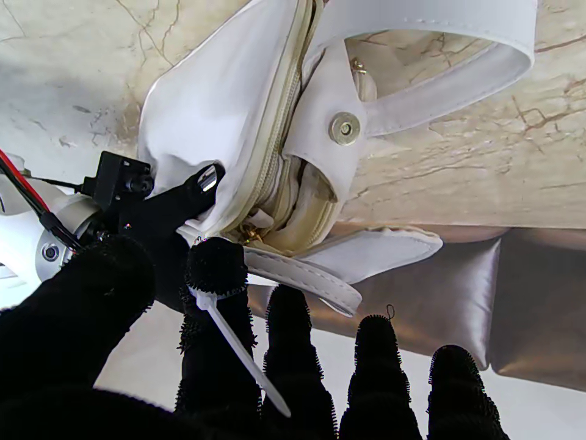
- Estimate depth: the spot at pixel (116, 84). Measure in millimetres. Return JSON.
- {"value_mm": 336}
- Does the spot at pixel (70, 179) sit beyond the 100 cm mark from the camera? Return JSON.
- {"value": false}
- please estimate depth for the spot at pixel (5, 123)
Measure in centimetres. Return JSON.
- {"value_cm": 50.7}
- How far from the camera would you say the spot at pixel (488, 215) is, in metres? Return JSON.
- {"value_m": 0.480}
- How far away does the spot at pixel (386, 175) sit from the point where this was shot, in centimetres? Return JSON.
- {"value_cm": 41.8}
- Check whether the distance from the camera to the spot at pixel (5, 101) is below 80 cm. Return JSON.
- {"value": true}
